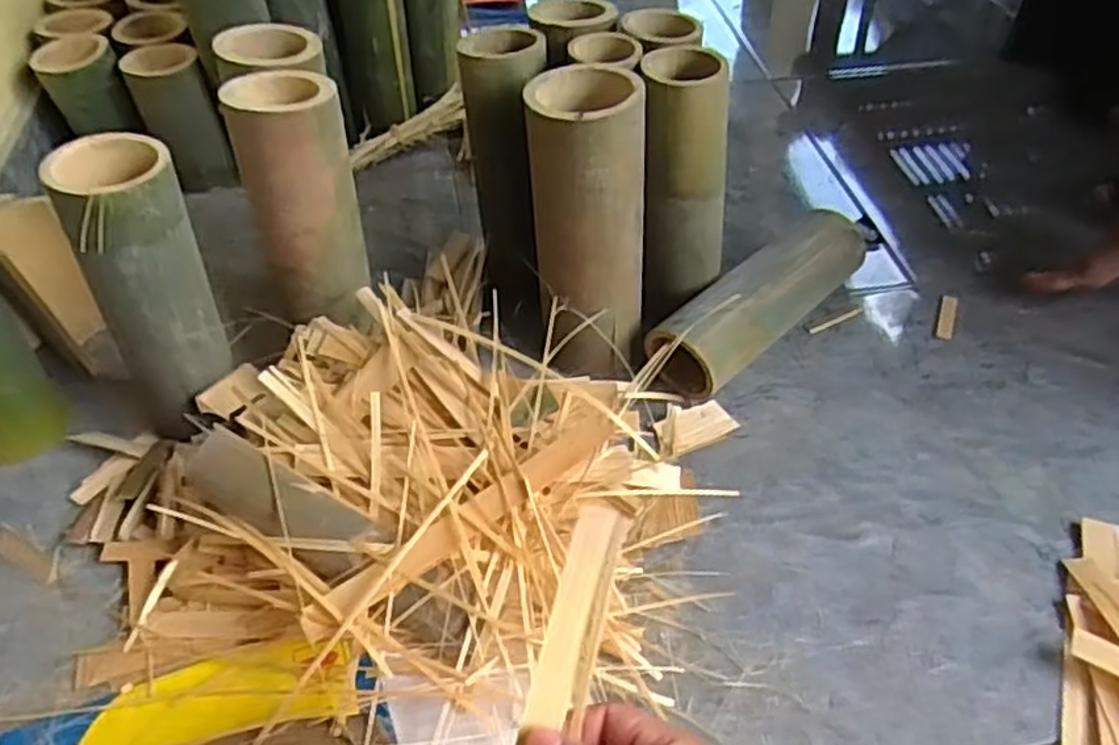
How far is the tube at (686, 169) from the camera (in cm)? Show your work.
Edge pixels: (675, 45), (677, 309)
Physical span ≈ 25.7 cm
Apparent span = sqrt((677 - 675)^2 + (309 - 45)^2) = 264 px
Focal length ≈ 830 px
Depth = focal length * physical span / apparent span = 830 * 25.7 / 264 = 80.8 cm
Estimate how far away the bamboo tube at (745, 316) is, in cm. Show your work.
Edge pixels: (654, 387), (864, 226)
Physical span ≈ 27.4 cm
Apparent span = sqrt((864 - 654)^2 + (387 - 226)^2) = 265 px
Depth = focal length * physical span / apparent span = 830 * 27.4 / 265 = 85.8 cm
